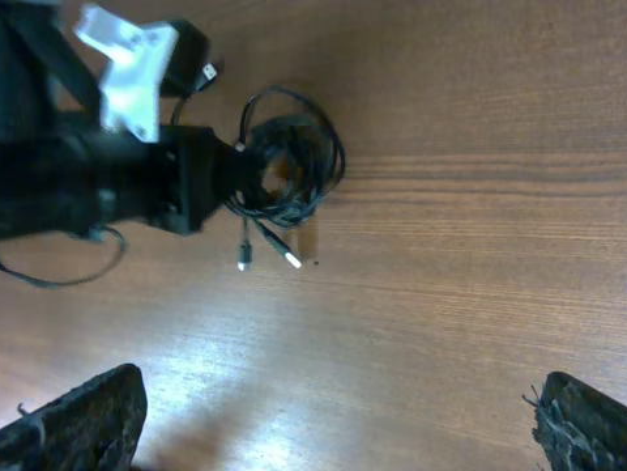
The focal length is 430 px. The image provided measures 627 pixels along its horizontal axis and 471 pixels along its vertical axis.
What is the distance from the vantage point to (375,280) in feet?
1.119

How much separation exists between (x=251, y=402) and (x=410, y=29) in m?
0.361

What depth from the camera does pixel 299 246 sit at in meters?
0.378

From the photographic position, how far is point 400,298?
33.1cm

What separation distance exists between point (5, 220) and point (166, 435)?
365 millimetres

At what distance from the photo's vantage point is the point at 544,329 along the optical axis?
27.7 cm

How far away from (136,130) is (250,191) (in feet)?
0.374

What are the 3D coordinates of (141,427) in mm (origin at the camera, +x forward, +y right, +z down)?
(98, -39, 43)

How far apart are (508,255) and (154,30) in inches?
10.66

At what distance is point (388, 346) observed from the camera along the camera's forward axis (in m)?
0.339

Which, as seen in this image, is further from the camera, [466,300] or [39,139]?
[466,300]

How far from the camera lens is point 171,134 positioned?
10.31 inches

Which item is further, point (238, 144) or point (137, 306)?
point (137, 306)

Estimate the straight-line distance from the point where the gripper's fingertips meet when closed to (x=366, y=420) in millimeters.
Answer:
288

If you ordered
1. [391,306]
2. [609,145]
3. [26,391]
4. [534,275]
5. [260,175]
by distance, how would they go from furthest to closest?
[26,391] > [260,175] > [391,306] > [534,275] > [609,145]

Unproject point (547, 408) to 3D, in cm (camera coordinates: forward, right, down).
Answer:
(8.8, 5.1, 3.8)

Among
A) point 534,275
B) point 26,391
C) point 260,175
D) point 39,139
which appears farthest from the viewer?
point 26,391

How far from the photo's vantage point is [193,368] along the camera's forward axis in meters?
0.459

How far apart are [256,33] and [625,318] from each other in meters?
0.369

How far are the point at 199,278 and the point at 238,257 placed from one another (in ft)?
0.193

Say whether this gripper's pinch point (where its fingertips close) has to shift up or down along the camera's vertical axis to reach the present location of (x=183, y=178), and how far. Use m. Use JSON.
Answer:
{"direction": "up", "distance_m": 0.068}

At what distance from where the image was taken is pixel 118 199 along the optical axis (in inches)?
9.77

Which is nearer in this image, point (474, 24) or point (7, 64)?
point (7, 64)

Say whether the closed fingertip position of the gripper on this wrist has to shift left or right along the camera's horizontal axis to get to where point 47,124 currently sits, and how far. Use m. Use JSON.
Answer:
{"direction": "left", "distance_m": 0.132}

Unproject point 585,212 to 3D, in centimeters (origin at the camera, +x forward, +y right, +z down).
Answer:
(25.9, 17.6, -1.5)

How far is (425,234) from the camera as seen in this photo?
0.317 metres

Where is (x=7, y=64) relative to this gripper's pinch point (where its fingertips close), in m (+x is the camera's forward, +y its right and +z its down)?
(0.084, -0.130, -0.103)
